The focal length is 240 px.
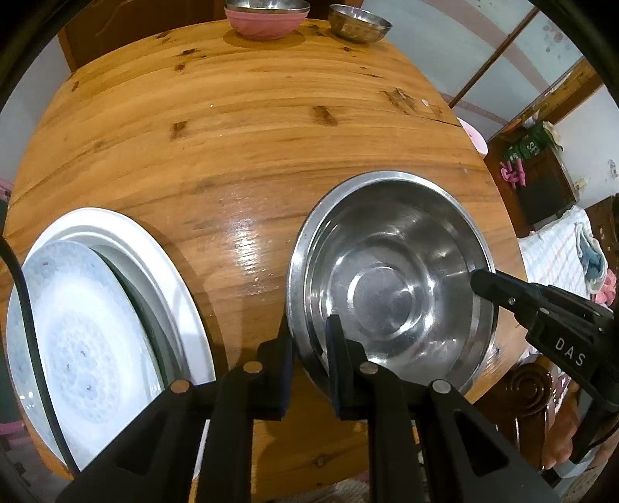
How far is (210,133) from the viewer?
0.173 m

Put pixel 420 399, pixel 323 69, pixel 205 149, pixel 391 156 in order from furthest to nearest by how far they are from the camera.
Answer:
pixel 323 69 > pixel 391 156 > pixel 205 149 > pixel 420 399

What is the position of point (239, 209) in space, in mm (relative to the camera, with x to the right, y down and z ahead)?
(-49, -38, 163)

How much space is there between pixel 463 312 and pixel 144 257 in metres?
0.225

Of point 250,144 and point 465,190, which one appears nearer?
point 250,144

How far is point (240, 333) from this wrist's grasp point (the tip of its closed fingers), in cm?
4.6

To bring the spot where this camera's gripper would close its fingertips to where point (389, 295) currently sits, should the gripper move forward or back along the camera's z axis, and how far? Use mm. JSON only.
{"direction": "forward", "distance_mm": 37}

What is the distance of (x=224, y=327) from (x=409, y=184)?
0.489 ft

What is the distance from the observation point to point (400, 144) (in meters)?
0.213

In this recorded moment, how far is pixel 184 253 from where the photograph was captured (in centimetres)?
14.7

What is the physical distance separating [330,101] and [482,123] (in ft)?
5.503

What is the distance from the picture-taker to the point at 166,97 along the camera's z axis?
174 mm

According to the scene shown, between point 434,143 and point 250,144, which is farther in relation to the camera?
point 434,143

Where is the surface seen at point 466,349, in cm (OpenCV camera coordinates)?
(11.7, 6.4, 13.8)

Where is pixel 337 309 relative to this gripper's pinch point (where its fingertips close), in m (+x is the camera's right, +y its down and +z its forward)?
(0.020, -0.003, 0.024)

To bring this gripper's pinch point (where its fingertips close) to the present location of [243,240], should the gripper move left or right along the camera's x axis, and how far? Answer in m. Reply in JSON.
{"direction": "left", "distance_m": 0.044}

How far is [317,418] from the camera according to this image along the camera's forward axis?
0.139 m

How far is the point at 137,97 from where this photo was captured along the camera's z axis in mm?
168

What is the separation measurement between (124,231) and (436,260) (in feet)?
0.741

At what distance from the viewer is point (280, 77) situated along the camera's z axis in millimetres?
207

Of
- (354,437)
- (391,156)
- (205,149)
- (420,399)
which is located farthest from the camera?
(391,156)

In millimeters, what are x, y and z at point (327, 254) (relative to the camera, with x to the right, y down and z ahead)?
(12, -5, 149)

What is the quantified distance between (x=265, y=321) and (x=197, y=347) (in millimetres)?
48

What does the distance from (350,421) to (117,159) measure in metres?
0.293

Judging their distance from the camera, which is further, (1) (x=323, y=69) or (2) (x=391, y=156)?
(1) (x=323, y=69)

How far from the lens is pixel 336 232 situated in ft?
0.482

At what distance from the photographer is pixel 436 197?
140mm
